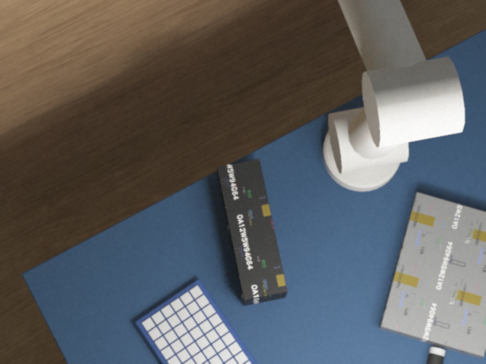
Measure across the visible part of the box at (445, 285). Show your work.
True size: about 23.9 cm
Edges: (430, 343), (467, 207)
Apparent size = sqrt((467 - 430)^2 + (343 - 207)^2) = 141 px
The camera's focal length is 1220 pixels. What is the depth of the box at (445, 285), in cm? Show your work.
Depth = focal length * true size / apparent size = 1220 * 23.9 / 141 = 206.8 cm
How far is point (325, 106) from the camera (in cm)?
300.4
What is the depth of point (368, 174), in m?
2.070
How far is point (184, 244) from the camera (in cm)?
207.4
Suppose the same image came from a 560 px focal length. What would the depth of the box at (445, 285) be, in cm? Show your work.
Depth = focal length * true size / apparent size = 560 * 23.9 / 141 = 94.9 cm
